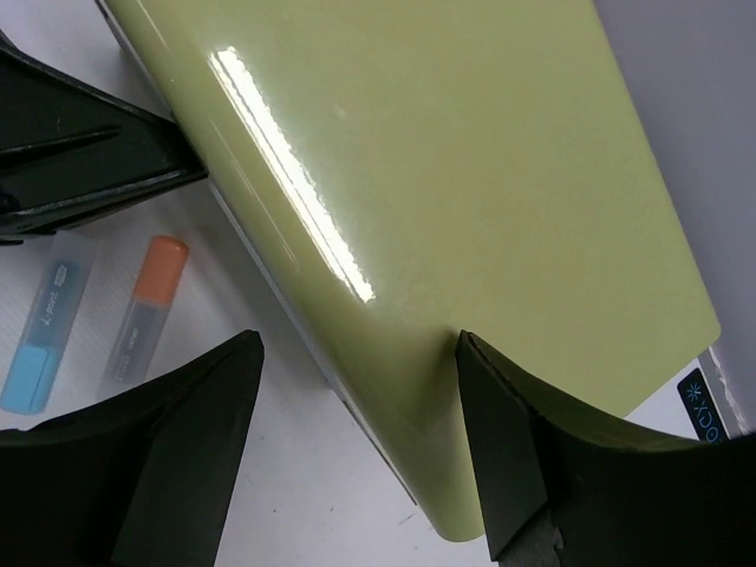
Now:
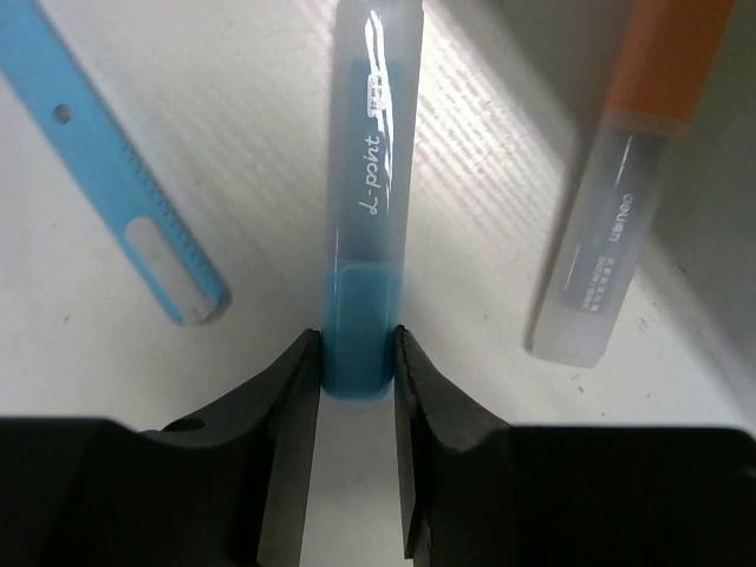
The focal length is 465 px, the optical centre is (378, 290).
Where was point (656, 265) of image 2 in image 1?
[170, 363]
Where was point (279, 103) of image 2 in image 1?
out of view
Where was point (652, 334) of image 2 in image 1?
hidden
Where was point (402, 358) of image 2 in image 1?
on the gripper
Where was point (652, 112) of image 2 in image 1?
[148, 297]
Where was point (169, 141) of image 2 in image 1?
out of view
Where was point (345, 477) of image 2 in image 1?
out of view
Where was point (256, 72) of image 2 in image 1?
out of view
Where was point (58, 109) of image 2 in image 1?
out of view
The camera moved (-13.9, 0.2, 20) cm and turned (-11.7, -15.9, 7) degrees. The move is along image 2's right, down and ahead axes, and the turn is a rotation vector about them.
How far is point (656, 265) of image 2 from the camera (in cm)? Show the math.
Same point in image 1: (170, 363)
Lens distortion: small
With the camera's turn undone = (170, 363) rotated by (11.7, 15.9, -7) degrees = (317, 280)
Shift in x = 317 - 656 = -339 px
Pixels from centre = 317 - 378 = -61 px
Depth = (focal length · move right - pixels from centre · move ahead) / shift = (465 · (-13.9) - (-61) · 20) / (-339) = (-6463.5 - (-1220)) / (-339) = -5243.5 / (-339) = 15.5 cm
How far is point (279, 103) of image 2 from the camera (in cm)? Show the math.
Same point in image 1: out of view, so can't triangulate
Depth by eye ≈ 13.5 cm
